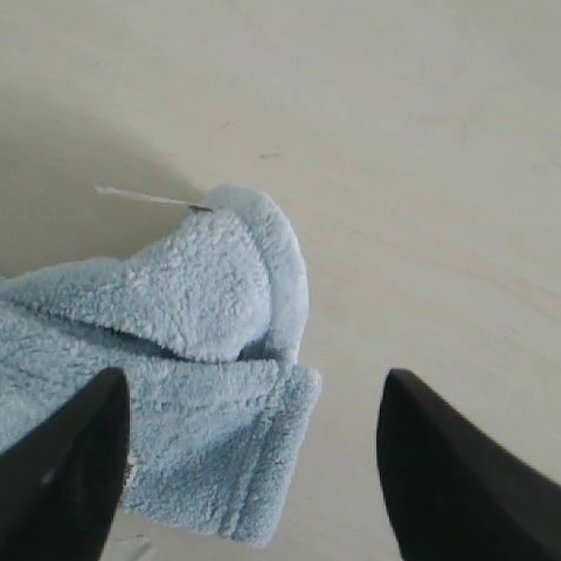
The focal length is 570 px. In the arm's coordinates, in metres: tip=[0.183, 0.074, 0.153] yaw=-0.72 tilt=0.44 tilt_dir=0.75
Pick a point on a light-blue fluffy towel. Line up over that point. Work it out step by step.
Light-blue fluffy towel: at (170, 351)
Spot straight below the gripper: (241, 356)
Gap right in the image ~ -0.029 m
Gap up in the image ~ 0.003 m
Image right, in the arm's axes = (cos(yaw), sin(yaw)) = (cos(-0.72), sin(-0.72)) = (0.752, -0.659)
Image up, in the arm's axes = (-sin(yaw), cos(yaw)) = (0.659, 0.752)
Move = gap right * image right + gap up * image up = -0.029 * (0.752, -0.659) + 0.003 * (0.659, 0.752) = (-0.020, 0.021) m
Target = tip + move = (0.183, 0.074) + (-0.020, 0.021) = (0.163, 0.095) m
Distance to move = sqrt((-0.020)**2 + 0.021**2) = 0.029 m
Already lined up (within 0.02 m)? 0.029 >= 0.02, so no
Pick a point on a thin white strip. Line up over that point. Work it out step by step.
Thin white strip: at (140, 196)
Spot straight below the gripper: (241, 356)
Gap right in the image ~ -0.048 m
Gap up in the image ~ 0.071 m
Image right, in the arm's axes = (cos(yaw), sin(yaw)) = (cos(-0.72), sin(-0.72)) = (0.752, -0.659)
Image up, in the arm's axes = (-sin(yaw), cos(yaw)) = (0.659, 0.752)
Move = gap right * image right + gap up * image up = -0.048 * (0.752, -0.659) + 0.071 * (0.659, 0.752) = (0.011, 0.085) m
Target = tip + move = (0.183, 0.074) + (0.011, 0.085) = (0.194, 0.159) m
Distance to move = sqrt(0.011**2 + 0.085**2) = 0.086 m
Already lined up (within 0.02 m)? 0.086 >= 0.02, so no
